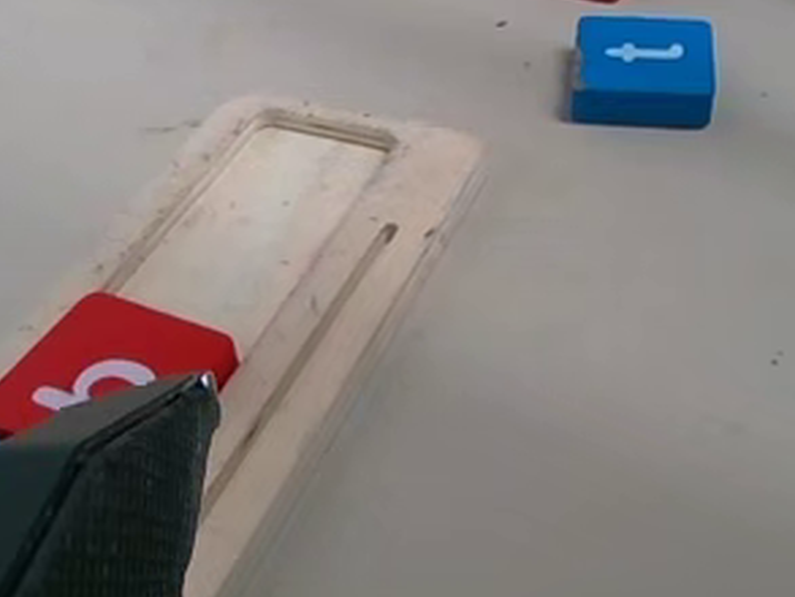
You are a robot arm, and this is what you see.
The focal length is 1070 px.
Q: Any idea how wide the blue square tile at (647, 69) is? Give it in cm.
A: 3.1 cm wide.
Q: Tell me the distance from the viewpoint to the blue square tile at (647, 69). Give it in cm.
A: Somewhere near 23.8 cm.
